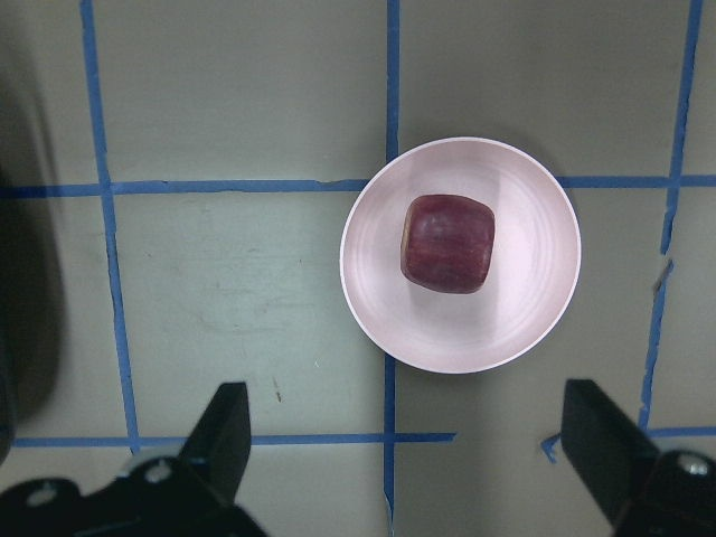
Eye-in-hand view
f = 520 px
### Distance of the spot at <153, 107> from the lens? No need to be exact.
42 centimeters

### What's the camera's distance to the spot at <389, 112>? No need to be exact.
42 centimeters

### Depth of the spot at <548, 421> from the viewer? No need to be exact.
49 centimeters

### camera to the spot at <91, 28> distance pls
No need to be exact.
40 centimeters

### What distance is the spot at <417, 359> from the camera at? No need to be exact.
45 centimeters

### Where along the depth axis is the spot at <195, 106>, counting from the camera? No need to be exact.
42 centimeters

### What is the Euclidean distance between the spot at <91, 28> and the spot at <548, 421>? No need to be exact.
51 centimeters

### Camera-to-spot at <215, 274> range? No need to be exact.
45 centimeters

